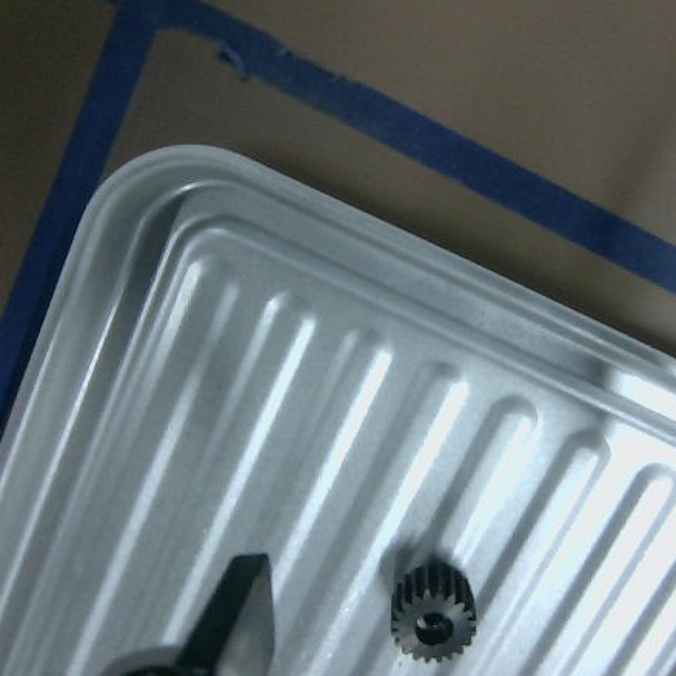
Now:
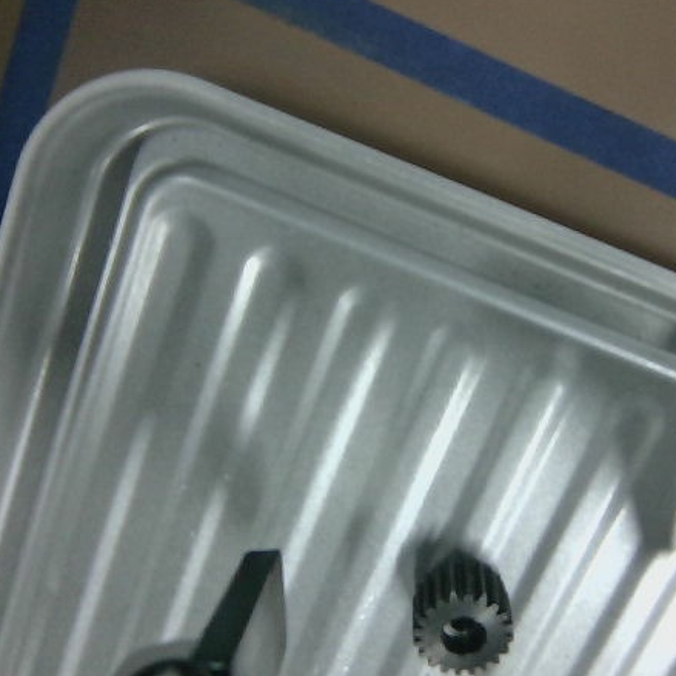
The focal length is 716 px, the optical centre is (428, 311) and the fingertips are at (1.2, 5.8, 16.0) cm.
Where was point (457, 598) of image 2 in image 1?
[430, 596]
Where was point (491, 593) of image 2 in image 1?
[460, 593]
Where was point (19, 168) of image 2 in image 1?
[80, 217]
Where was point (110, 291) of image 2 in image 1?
[149, 320]
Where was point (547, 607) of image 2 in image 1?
[506, 608]
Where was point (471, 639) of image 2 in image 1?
[440, 632]
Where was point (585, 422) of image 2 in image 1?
[545, 451]
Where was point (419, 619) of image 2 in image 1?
[397, 613]
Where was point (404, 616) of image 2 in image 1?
[383, 611]
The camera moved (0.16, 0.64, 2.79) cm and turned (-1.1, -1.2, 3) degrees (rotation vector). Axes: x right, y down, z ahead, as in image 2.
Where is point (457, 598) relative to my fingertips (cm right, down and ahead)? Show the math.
Same point in image 1: (430, 596)
Lens distortion: small
Corrected for the turn = (430, 596) rotated by (1.1, 1.2, -3) degrees = (459, 579)
Disparity in y = 579 - 598 = -19 px
Pixels from centre = 579 - 311 = 268 px
Depth = (focal length * move down - pixels from centre * move ahead) / disparity = (716 * 0.64 - 268 * 2.79) / (-19) = (458.24 - 747.72) / (-19) = -289.48 / (-19) = 15.2 cm
Right of the camera = (x - centre x) * depth / focal length = (457 - 428) * 15.2 / 716 = 0.6 cm
Down from the camera = (y - centre y) * depth / focal length = (598 - 311) * 15.2 / 716 = 6.1 cm
From the fingertips = (right, down, depth) - fingertips = (0.6, 6.1, 15.2) - (1.2, 5.8, 16.0) = (-0.6, 0.3, -0.8) cm
If I closed now, would that point be between the fingertips? yes
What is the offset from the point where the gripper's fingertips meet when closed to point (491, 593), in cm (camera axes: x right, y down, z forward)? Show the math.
Same point in image 1: (460, 593)
Lens distortion: small
Corrected for the turn = (460, 593) rotated by (1.1, 1.2, -3) degrees = (489, 575)
Disparity in y = 575 - 593 = -18 px
Pixels from centre = 575 - 311 = 264 px
Depth = (focal length * move down - pixels from centre * move ahead) / disparity = (716 * 0.64 - 264 * 2.79) / (-18) = (458.24 - 736.56) / (-18) = -278.32 / (-18) = 15.5 cm
Right of the camera = (x - centre x) * depth / focal length = (491 - 428) * 15.5 / 716 = 1.4 cm
Down from the camera = (y - centre y) * depth / focal length = (593 - 311) * 15.5 / 716 = 6.1 cm
From the fingertips = (right, down, depth) - fingertips = (1.4, 6.1, 15.5) - (1.2, 5.8, 16.0) = (0.2, 0.3, -0.5) cm
If I closed now, would that point be between the fingertips? yes
